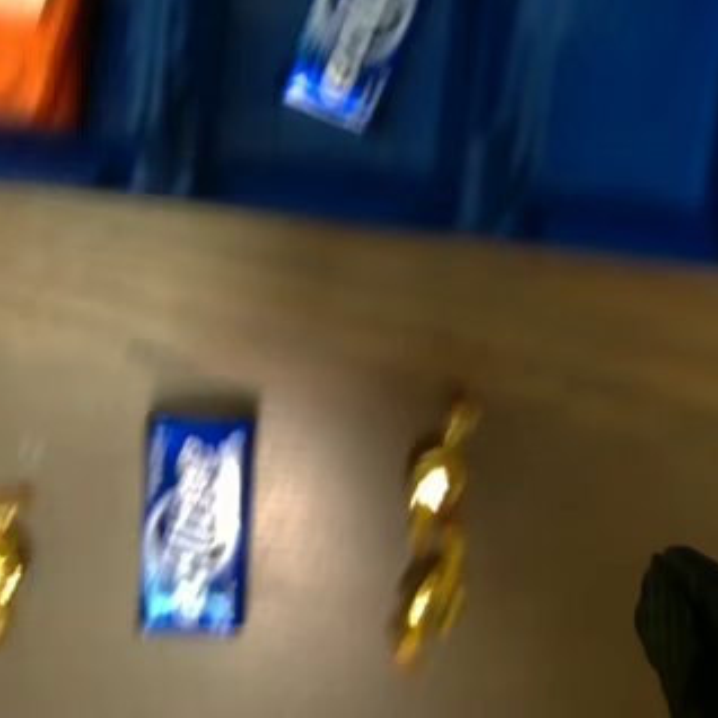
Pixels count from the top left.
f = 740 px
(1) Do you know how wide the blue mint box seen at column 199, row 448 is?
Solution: Side to side, the width of the blue mint box seen at column 199, row 448 is about 3.7 cm.
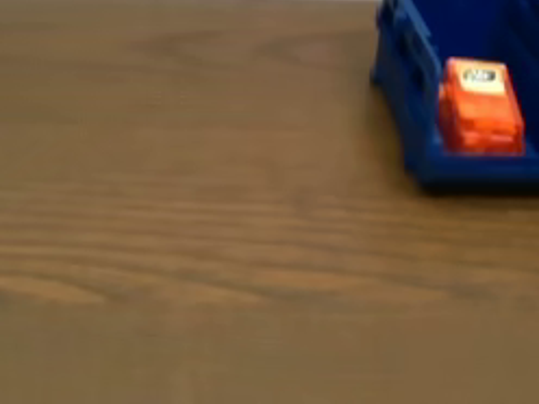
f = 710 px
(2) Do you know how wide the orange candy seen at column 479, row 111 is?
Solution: Side to side, the width of the orange candy seen at column 479, row 111 is about 4.4 cm.
